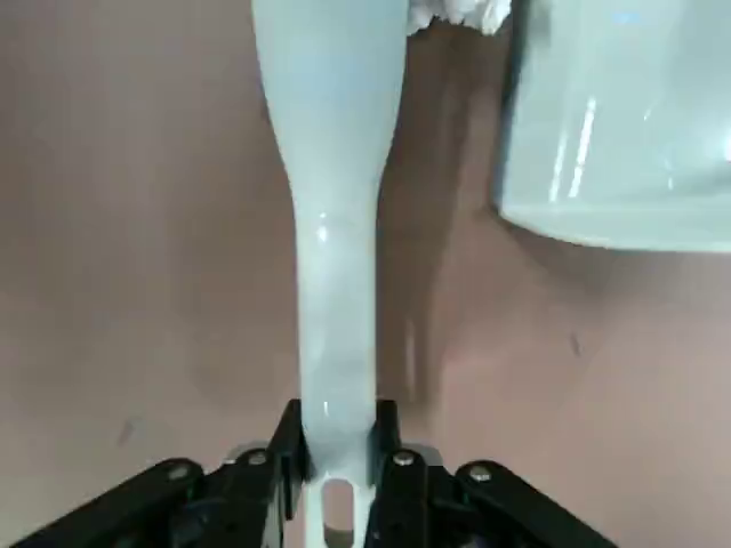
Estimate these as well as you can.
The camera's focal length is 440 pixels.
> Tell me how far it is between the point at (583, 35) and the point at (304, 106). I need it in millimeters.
103 millimetres.
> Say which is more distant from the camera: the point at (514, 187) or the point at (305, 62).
The point at (514, 187).
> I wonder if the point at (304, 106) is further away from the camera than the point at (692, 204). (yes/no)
No.
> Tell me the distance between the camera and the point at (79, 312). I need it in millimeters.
176 millimetres.
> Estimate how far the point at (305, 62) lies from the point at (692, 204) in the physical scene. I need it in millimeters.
148 millimetres.
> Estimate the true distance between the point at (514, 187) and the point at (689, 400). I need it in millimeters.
128 millimetres.
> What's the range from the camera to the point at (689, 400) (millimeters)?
194 millimetres.
